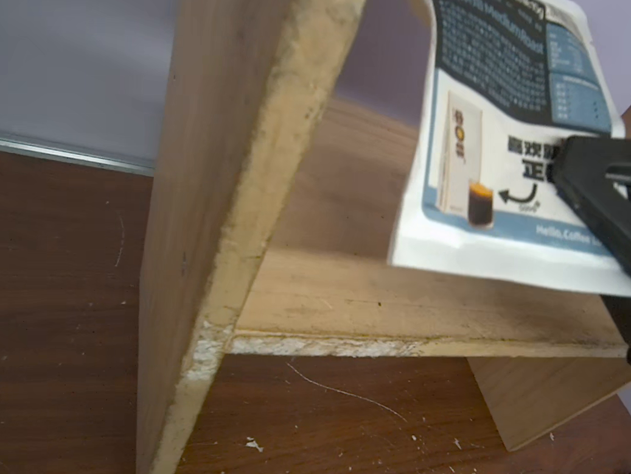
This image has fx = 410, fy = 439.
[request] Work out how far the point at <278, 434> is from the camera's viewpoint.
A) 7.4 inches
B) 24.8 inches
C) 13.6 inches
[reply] C) 13.6 inches
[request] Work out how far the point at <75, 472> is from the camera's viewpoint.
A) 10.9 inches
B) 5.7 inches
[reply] A) 10.9 inches
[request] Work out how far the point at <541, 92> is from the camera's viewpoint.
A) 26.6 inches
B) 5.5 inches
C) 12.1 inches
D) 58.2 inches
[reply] B) 5.5 inches
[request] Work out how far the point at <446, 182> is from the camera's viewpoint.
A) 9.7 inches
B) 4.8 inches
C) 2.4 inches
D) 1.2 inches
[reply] B) 4.8 inches
